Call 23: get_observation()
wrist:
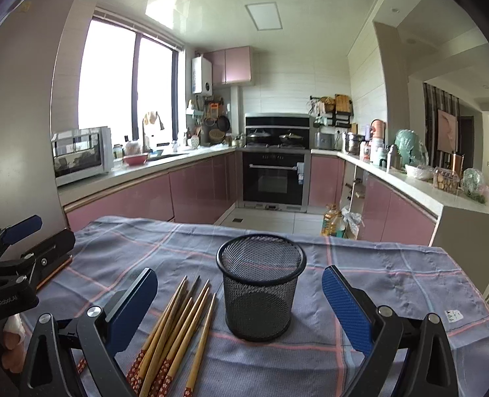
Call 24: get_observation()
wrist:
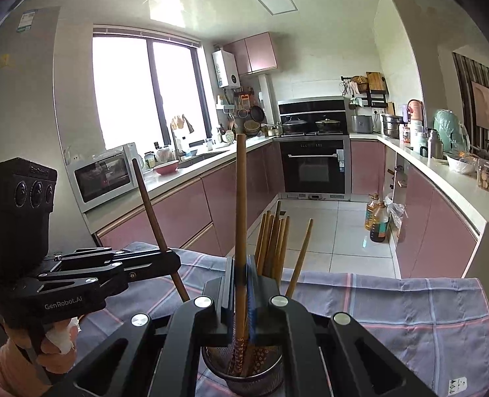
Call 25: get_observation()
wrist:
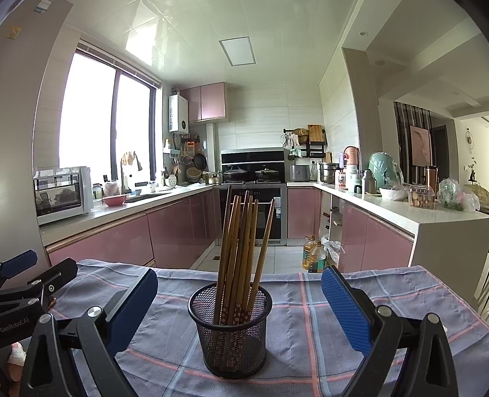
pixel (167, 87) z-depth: 2.34 m.
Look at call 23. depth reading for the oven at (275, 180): 2.45 m.
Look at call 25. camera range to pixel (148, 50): 1.48 m.
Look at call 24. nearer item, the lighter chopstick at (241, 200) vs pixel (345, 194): The lighter chopstick at (241, 200).
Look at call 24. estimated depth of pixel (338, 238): 1.62 m.
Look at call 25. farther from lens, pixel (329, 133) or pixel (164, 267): Pixel (329, 133).
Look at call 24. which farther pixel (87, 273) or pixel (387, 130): Pixel (387, 130).
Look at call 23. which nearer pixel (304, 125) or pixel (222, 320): Pixel (222, 320).
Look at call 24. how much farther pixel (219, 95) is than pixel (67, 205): 1.79 m.
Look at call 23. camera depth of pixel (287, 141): 2.41 m.
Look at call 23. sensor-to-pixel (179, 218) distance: 1.36 m.
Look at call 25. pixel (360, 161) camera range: 1.57 m.
